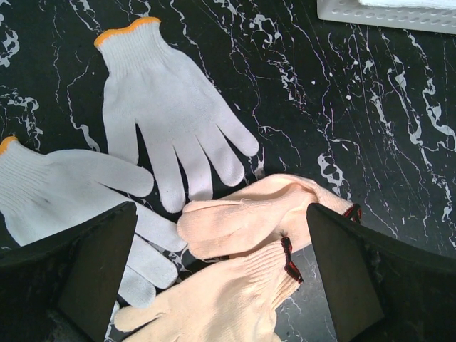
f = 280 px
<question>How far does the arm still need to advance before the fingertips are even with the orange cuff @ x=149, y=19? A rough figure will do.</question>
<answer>The orange cuff @ x=149, y=19: 25 centimetres.</answer>
